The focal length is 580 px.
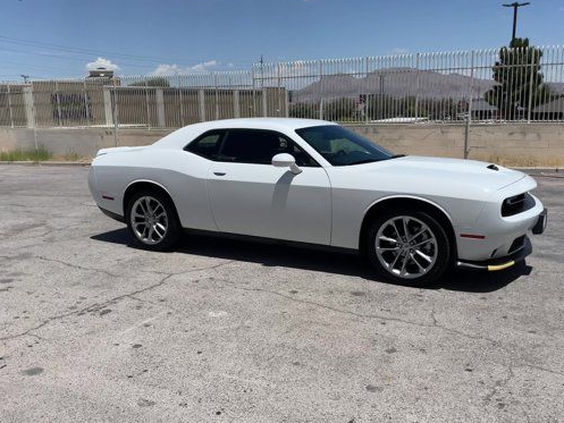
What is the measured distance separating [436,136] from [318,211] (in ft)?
36.7

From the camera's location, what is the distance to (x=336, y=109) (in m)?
16.9

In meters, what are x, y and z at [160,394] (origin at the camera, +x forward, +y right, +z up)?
(3.34, -0.70, -1.06)

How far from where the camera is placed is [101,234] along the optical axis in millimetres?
7609

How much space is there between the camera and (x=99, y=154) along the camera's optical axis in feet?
23.1

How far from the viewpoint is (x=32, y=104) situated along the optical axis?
851 inches

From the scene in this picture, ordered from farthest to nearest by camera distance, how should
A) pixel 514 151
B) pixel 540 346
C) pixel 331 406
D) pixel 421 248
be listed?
pixel 514 151 > pixel 421 248 > pixel 540 346 > pixel 331 406

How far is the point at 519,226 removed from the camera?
4813 mm

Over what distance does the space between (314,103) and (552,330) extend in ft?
44.9

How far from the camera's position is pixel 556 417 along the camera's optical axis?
2.99m

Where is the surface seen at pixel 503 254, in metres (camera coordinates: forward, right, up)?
(4.88, 1.88, -0.37)

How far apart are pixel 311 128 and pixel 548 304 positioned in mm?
2803

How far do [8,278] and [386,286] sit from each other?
11.9ft

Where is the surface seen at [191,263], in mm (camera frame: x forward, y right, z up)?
(6012, -942, -542)

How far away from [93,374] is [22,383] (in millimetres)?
412

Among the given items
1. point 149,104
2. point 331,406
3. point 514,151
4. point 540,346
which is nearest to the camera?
point 331,406

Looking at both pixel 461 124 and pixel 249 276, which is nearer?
pixel 249 276

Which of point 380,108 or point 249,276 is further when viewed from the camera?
point 380,108

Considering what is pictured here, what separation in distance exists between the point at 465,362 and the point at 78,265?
409cm

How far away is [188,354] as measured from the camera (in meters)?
3.85

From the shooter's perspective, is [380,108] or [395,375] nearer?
[395,375]

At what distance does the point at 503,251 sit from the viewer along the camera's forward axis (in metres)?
4.85

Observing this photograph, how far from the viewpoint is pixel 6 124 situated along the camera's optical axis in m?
22.2
